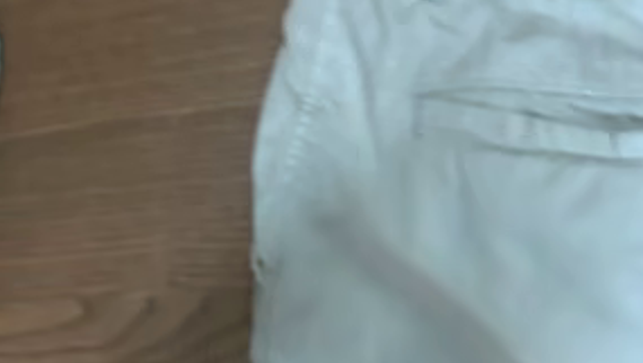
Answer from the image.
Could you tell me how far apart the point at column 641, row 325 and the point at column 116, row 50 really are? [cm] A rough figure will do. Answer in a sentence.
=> I'd say 28 centimeters.
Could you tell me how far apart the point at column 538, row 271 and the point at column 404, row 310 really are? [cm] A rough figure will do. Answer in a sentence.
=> I'd say 6 centimeters.
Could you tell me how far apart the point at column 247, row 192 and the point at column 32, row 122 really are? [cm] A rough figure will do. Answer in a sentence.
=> I'd say 12 centimeters.
